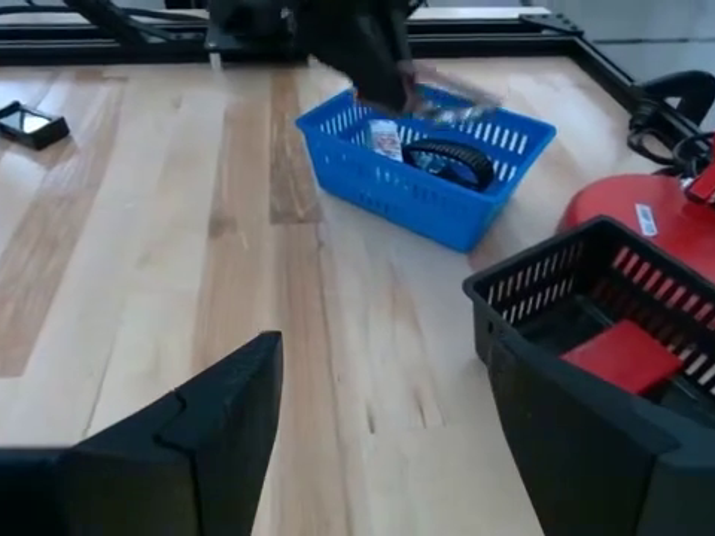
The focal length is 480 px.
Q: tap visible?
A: No.
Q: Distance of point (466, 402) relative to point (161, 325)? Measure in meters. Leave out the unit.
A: 0.177
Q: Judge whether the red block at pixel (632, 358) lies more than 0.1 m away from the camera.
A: Yes.
